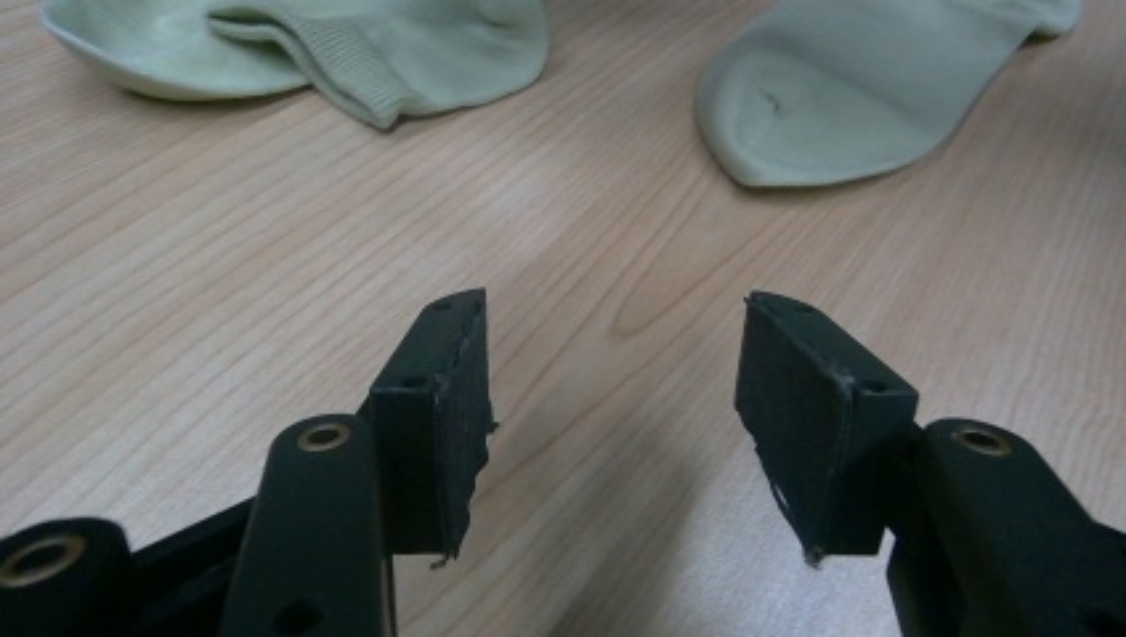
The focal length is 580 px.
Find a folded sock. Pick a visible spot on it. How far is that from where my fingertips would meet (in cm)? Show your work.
Where the fingertips would meet: pixel (612, 357), depth ≈ 11.4 cm
Folded sock: pixel (386, 43), depth ≈ 17.7 cm
Forward = object depth − fingertip depth = 17.7 − 11.4 = 6.3 cm
Right of the fingertips ≈ -6.4 cm
Down from the fingertips ≈ -9.3 cm
Distance = √(forward² + right² + down²) = √(6.3² + (-6.4)² + (-9.3)²) = 12.9 cm
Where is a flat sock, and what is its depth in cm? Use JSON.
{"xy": [861, 88], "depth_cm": 18.6}
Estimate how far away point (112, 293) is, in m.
0.129
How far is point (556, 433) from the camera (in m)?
0.118
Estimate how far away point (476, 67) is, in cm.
18.2
